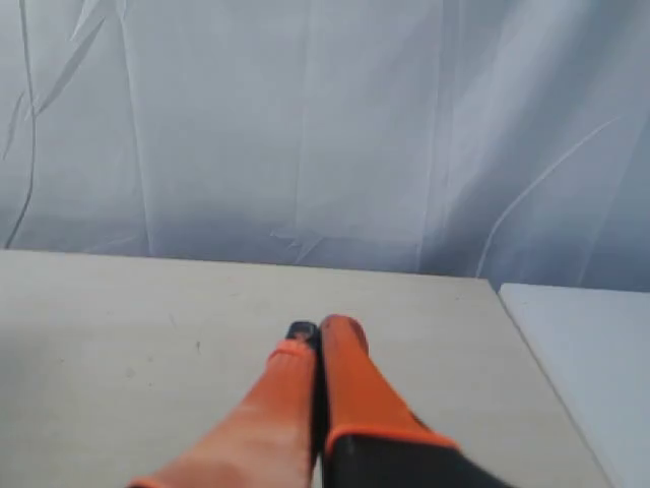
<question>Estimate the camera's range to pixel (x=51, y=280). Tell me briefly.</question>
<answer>Roughly 70.1cm from the viewpoint.</answer>
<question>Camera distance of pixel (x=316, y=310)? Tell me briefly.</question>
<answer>70.6cm.</answer>
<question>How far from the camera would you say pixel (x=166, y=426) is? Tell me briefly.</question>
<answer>About 52.4cm.</answer>
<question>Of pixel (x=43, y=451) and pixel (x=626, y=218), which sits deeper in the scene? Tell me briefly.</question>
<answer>Farther: pixel (x=626, y=218)</answer>
